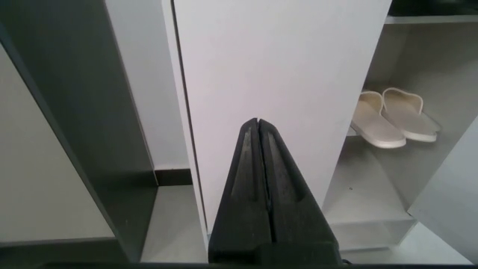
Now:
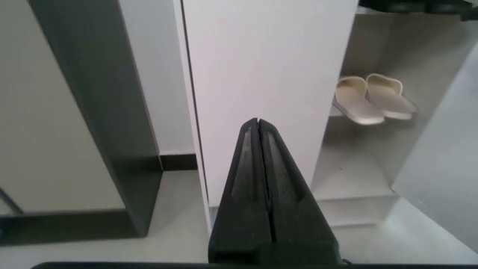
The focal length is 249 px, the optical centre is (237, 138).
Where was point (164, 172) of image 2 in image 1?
[160, 188]
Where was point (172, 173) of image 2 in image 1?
[168, 189]
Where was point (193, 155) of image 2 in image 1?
[189, 168]
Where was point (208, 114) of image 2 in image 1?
[206, 138]
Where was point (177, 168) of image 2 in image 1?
[174, 183]
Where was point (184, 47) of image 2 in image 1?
[177, 64]
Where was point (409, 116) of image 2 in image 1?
[434, 139]
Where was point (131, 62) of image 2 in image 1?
[121, 73]
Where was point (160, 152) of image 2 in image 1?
[155, 167]
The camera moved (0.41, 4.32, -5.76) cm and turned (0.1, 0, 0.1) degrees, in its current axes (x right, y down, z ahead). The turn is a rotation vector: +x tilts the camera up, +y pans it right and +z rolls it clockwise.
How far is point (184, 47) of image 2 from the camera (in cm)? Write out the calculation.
Match in image 1: (177, 64)
Lens distortion: small
With the camera's turn undone = (177, 64) rotated by (-0.1, 0, -0.1) degrees = (177, 65)
Disparity in y = 65 - 47 = 18 px
Pixels from centre = 65 - 138 = -73 px
Depth = (focal length × move down - pixels from centre × move ahead) / disparity = (249 × 4.32 - (-73) × (-5.76)) / 18 = (1075.68 - 420.48) / 18 = 655.2 / 18 = 36.4 cm
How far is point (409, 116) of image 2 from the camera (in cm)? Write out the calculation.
Match in image 1: (434, 139)
Lens distortion: small
With the camera's turn undone = (434, 139) rotated by (-0.1, 0, -0.1) degrees = (434, 139)
Disparity in x = 434 - 409 = 25 px
Pixels from centre = 434 - 237 = 197 px
Depth = (focal length × move right - pixels from centre × move ahead) / disparity = (249 × 0.41 - 197 × (-5.76)) / 25 = (102.09 - (-1134.72)) / 25 = 1236.81 / 25 = 49.5 cm
